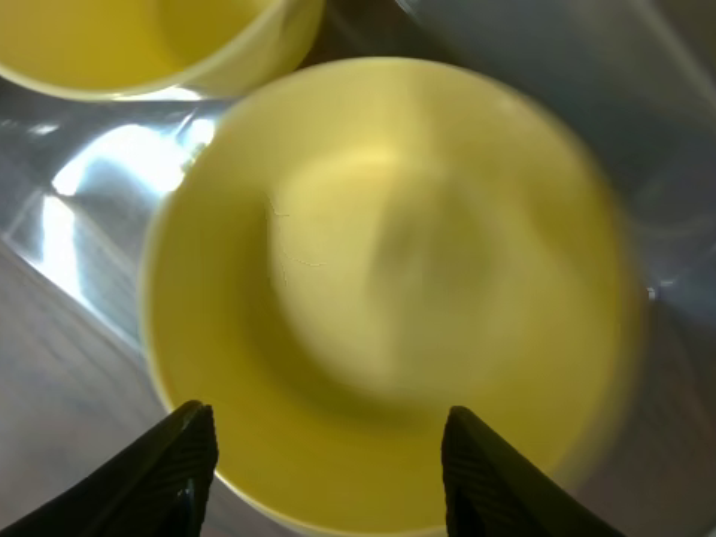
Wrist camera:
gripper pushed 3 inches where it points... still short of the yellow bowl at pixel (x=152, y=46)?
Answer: Yes
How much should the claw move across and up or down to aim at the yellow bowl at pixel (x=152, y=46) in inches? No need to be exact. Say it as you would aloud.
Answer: Two inches to the left / three inches up
